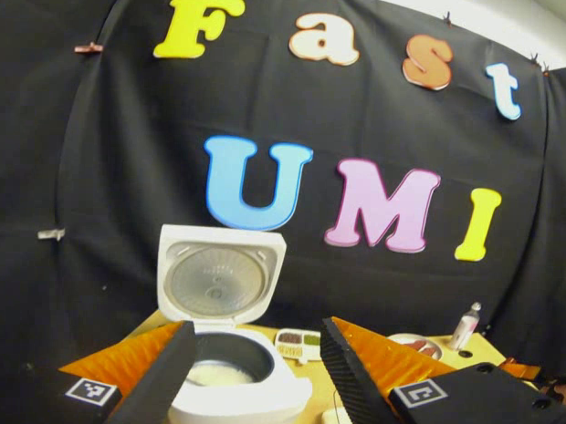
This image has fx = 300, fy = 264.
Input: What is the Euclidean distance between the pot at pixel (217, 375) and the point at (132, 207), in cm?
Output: Roughly 64.0 cm
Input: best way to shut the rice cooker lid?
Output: Push it down gently from the top edge.
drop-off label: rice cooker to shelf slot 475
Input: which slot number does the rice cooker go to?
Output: It goes to shelf slot 475.
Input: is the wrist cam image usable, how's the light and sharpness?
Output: It's usable but a bit soft, with bright light on the white surfaces and a dark backdrop.
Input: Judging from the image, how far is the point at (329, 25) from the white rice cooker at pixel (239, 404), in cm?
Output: Roughly 118.3 cm
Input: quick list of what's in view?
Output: An open white appliance, a small compartment tray, a bottle, a round dish, a wooden table, colorful letters on a black cloth, and the orange gripper fingers.
